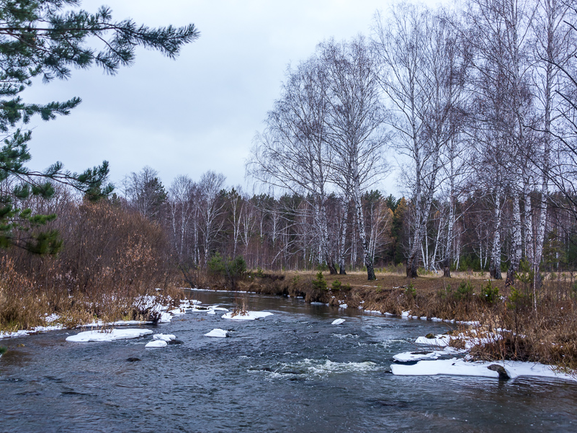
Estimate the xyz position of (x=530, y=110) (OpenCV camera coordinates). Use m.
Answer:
(6.70, -2.93, 11.59)

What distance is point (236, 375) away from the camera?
6.90 metres

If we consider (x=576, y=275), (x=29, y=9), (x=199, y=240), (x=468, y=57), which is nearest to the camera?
(x=29, y=9)

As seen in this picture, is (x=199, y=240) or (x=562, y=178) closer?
(x=562, y=178)

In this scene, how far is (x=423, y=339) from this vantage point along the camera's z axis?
953 cm

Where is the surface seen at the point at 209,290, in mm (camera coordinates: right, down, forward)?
(-5025, 4745, 26625)

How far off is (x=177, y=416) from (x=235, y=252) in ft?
116

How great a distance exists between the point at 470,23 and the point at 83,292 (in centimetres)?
1485

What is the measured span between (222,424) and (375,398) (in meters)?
2.18

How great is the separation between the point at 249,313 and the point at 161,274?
466 cm

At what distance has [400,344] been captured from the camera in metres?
9.34

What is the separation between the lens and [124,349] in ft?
28.4

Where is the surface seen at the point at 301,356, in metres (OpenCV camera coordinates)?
(0.25, 2.77, 8.27)

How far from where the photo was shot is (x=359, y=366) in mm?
7516

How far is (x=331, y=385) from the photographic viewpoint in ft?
21.0

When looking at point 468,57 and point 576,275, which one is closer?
point 576,275

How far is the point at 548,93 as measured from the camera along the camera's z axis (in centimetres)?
1033

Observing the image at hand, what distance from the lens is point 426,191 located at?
56.7 ft

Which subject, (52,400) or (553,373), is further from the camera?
(553,373)

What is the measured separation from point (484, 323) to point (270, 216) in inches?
1521

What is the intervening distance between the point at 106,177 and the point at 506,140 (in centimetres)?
882

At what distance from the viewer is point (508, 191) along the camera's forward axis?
834 cm

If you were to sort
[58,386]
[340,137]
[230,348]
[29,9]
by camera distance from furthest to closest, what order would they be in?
[340,137] > [230,348] > [58,386] > [29,9]
